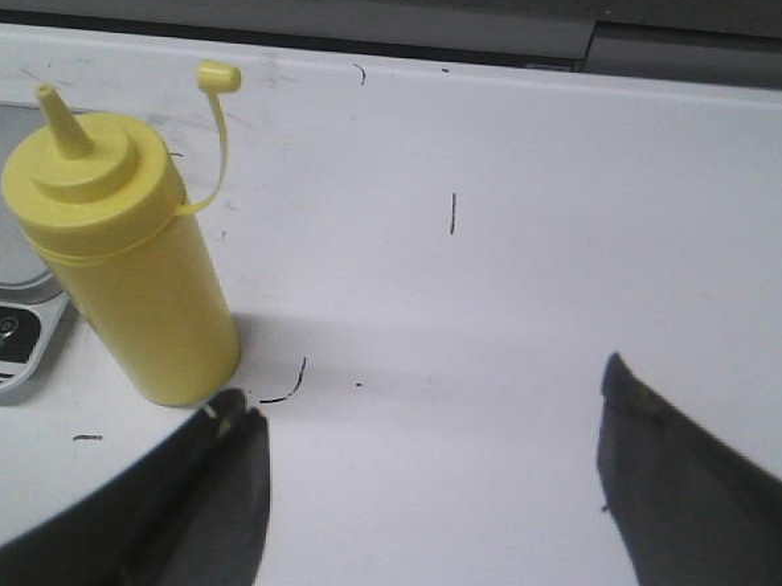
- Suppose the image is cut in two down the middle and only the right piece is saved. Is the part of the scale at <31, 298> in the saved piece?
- no
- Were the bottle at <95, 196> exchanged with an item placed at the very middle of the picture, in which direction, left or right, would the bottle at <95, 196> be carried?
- right
